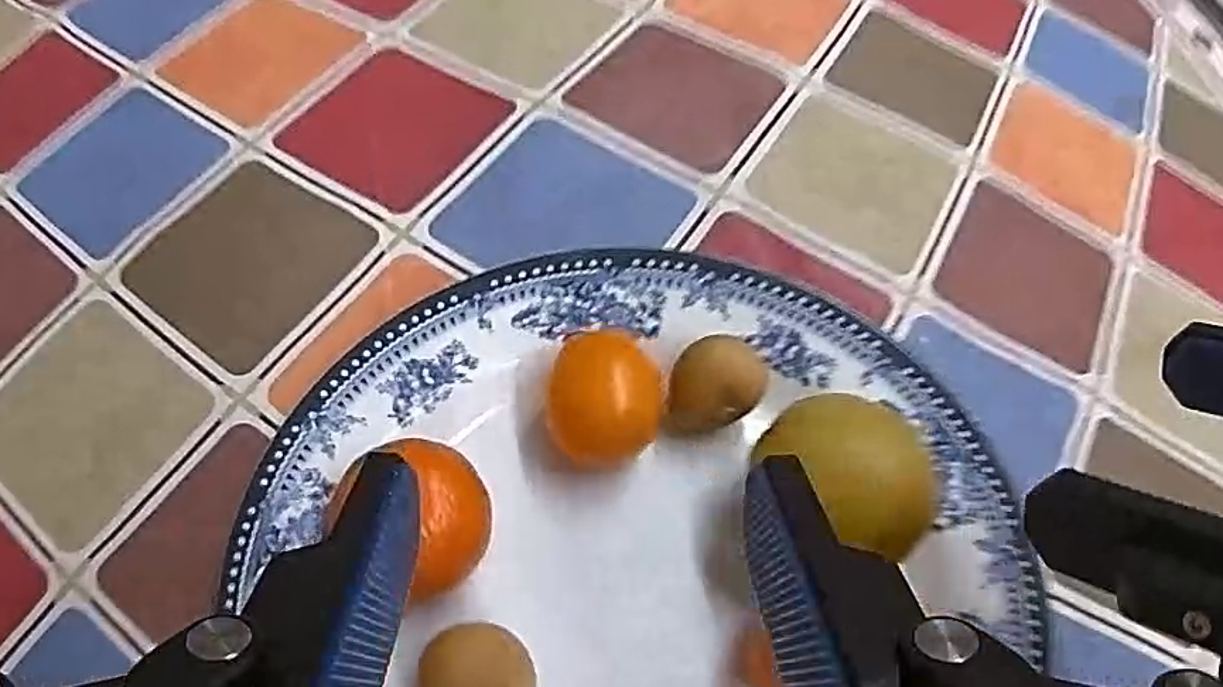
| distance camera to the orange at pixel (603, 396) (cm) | 22.1 |
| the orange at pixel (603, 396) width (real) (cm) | 3.1 |
